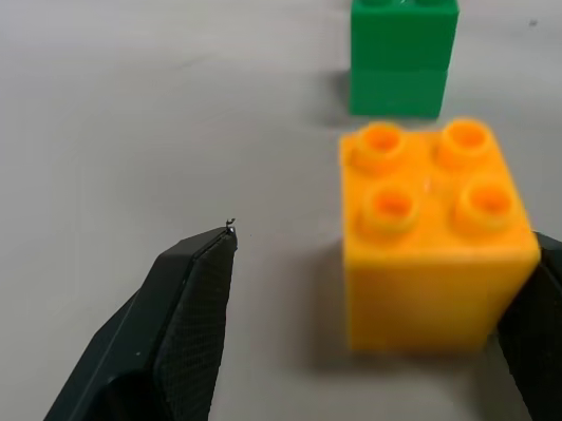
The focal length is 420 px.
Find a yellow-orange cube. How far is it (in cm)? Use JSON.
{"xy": [441, 247], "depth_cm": 6.8}
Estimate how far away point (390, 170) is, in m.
0.080
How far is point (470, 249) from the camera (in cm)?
6.8
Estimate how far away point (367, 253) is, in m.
0.069
